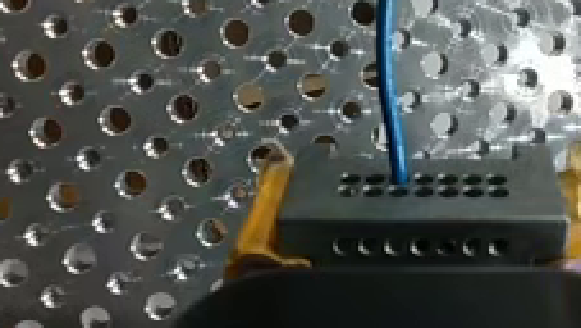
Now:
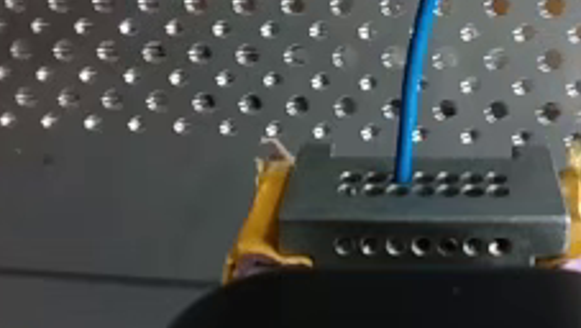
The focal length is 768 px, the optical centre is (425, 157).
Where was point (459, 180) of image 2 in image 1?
on the gripper
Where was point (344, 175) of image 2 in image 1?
on the gripper
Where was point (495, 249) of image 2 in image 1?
moved
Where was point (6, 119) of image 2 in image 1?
out of view
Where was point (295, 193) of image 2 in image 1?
on the gripper
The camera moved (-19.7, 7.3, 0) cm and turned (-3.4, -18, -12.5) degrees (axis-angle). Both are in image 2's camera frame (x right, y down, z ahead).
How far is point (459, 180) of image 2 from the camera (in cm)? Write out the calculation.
In image 1: it moves with the camera, so can't triangulate
Depth by eye ≈ 11.7 cm
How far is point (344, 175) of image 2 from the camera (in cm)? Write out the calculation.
In image 1: it moves with the camera, so can't triangulate
Depth by eye ≈ 11.9 cm
